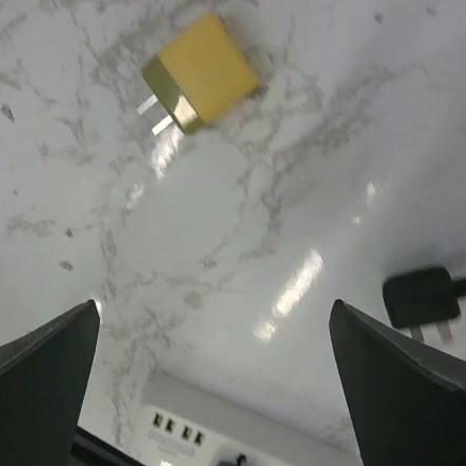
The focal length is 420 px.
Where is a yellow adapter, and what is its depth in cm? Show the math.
Pixel: (201, 83)
Endpoints: (160, 105), (237, 46)
Apparent span = √((237 - 160)² + (105 - 46)²) = 97 px
Physical span ≈ 4.6 cm
Depth = focal length · physical span / apparent span = 420 · 4.6 / 97 = 19.9 cm
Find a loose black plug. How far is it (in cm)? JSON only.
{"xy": [421, 300], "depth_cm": 21.0}
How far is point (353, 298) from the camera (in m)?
0.253
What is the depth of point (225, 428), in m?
0.283
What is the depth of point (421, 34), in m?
0.195
